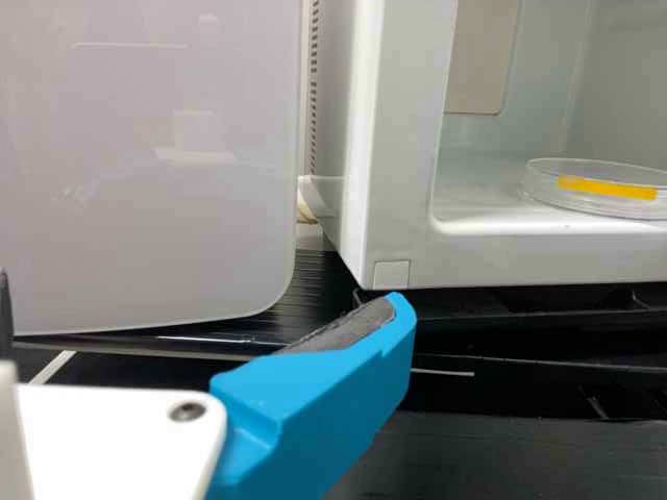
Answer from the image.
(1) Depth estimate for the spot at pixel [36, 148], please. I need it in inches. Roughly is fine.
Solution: about 9 in
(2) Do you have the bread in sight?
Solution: no
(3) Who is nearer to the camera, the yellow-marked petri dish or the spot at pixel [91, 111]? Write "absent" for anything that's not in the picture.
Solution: the spot at pixel [91, 111]
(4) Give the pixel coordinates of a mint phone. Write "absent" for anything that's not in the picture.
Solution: absent
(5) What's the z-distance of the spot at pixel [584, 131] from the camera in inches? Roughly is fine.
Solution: about 18 in
